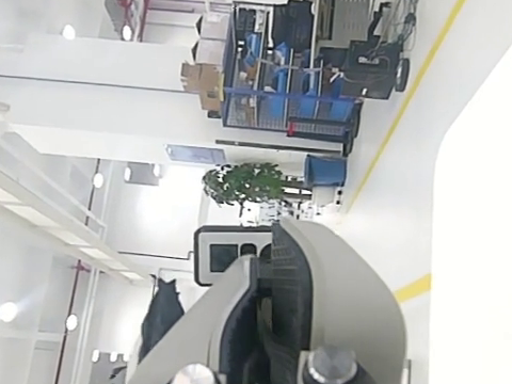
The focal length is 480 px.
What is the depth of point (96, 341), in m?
7.774
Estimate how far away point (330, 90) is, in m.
4.805
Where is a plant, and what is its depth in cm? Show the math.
Location: (232, 185)
Edge pixels: (205, 190), (286, 184)
Size in pixels = sqrt((286 - 205)^2 + (190 - 184)^2) = 81 px
Physical size: about 107.2 cm
Depth = focal length * physical size / size in pixels = 480 * 107.2 / 81 = 635.3 cm
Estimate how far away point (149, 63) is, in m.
5.697
